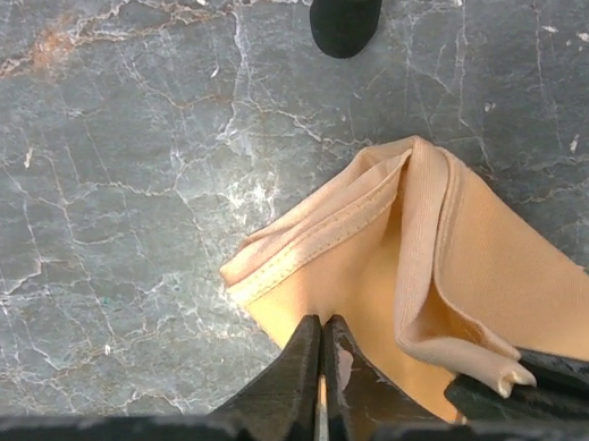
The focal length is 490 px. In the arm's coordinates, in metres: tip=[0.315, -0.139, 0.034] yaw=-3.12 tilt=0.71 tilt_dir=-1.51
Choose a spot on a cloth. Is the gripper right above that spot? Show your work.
Cloth: at (403, 253)
Where the gripper would land: (325, 307)
Gap right in the image: about 0.022 m
Gap up in the image: about 0.026 m
Image right, in the arm's axes = (cos(yaw), sin(yaw)) = (cos(-3.12), sin(-3.12)) = (-1.000, -0.022)
Image up, in the arm's axes = (-sin(yaw), cos(yaw)) = (0.022, -1.000)
Move = gap right * image right + gap up * image up = 0.022 * (-1.000, -0.022) + 0.026 * (0.022, -1.000) = (-0.021, -0.026) m
New position = tip + move = (0.315, -0.139) + (-0.021, -0.026) = (0.294, -0.165) m
Distance to move = sqrt((-0.021)^2 + (-0.026)^2) = 0.033 m
Lined up (within 0.02 m)? 0.033 >= 0.02, so no
